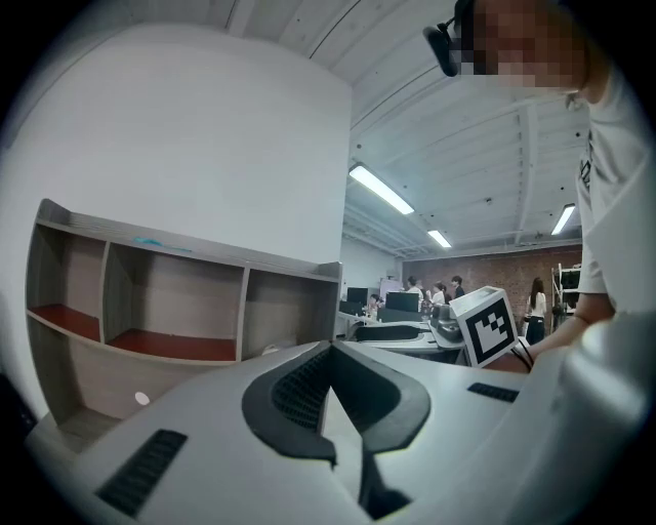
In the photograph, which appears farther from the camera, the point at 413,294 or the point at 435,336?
the point at 413,294

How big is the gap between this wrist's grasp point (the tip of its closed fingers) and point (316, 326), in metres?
0.435

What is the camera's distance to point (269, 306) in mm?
457

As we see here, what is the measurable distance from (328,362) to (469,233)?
15.536 feet

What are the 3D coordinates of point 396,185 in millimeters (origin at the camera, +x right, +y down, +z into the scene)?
(1059, -1215, 2144)

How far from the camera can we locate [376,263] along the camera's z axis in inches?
184.23

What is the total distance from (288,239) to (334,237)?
0.655 feet

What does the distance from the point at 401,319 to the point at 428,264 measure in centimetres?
331.0

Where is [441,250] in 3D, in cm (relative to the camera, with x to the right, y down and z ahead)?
(358.9, -39.7, 426.6)

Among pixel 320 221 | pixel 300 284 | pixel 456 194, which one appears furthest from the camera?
pixel 456 194

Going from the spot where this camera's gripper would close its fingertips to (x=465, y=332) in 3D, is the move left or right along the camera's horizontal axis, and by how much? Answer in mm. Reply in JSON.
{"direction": "right", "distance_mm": 131}

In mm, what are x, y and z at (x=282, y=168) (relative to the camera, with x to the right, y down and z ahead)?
(-170, -353, 514)

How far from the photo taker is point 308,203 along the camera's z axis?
56.7cm

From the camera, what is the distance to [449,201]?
7.237ft

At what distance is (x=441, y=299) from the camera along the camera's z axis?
276.5cm

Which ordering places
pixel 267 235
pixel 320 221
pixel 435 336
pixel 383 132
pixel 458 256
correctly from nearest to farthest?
pixel 435 336, pixel 267 235, pixel 320 221, pixel 383 132, pixel 458 256

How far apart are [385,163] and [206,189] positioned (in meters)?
1.884

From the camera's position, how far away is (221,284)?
0.379 metres

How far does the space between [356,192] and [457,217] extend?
88.49 inches

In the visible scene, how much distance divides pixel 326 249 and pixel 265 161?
0.401m

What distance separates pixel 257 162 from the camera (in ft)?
1.511

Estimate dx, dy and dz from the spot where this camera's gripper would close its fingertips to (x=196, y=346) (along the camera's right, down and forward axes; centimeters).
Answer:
(-32.6, 14.7, 17.0)

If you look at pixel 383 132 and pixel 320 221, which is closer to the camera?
pixel 320 221

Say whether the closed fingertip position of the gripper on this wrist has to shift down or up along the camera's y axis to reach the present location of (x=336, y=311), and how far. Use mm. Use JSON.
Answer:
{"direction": "down", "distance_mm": 86}

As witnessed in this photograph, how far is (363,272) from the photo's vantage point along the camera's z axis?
171.47 inches

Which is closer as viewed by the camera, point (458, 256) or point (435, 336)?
point (435, 336)

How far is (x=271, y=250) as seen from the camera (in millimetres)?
476
